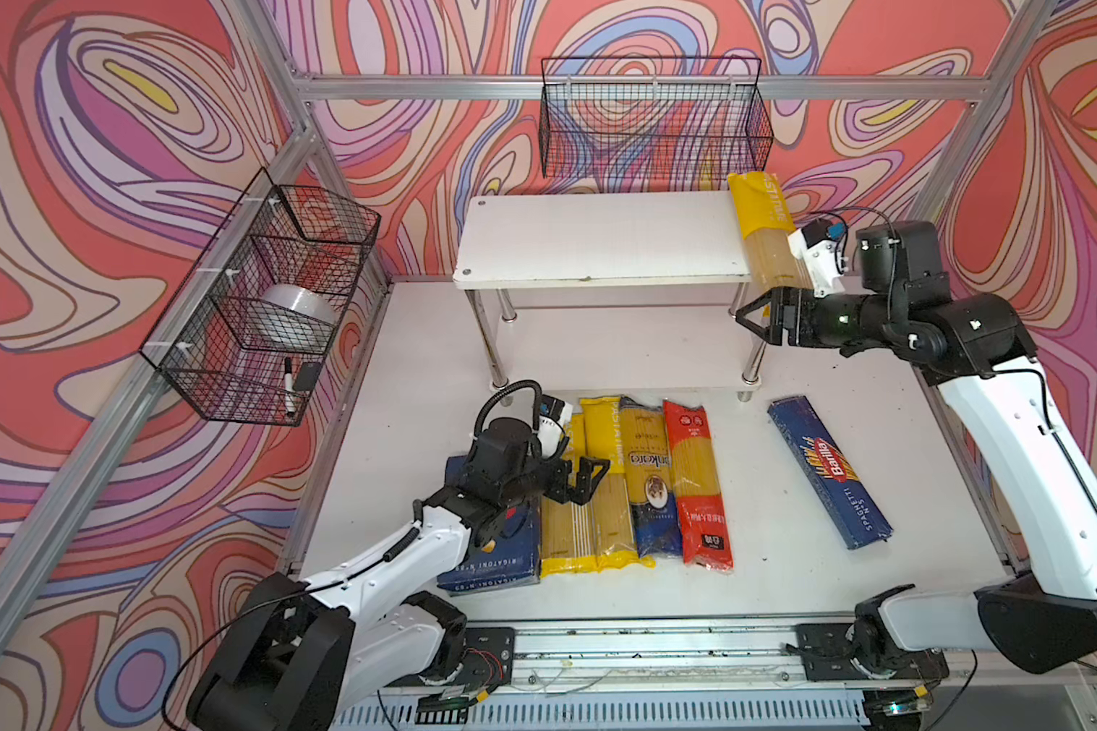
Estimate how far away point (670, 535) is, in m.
0.83
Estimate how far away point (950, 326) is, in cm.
44.3
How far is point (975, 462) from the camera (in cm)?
99.3
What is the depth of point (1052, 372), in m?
0.81
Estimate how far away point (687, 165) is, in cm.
107.3
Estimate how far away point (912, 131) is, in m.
1.02
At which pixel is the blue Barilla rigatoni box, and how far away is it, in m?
(511, 555), 0.773 m
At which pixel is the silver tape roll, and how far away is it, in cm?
(296, 303), 74.8 cm
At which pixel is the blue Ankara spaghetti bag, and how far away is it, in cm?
(652, 462), 91.3 cm
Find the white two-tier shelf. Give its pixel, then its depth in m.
(674, 239), 0.802 m
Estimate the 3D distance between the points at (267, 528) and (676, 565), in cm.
65.6
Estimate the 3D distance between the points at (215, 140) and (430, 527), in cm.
63.1
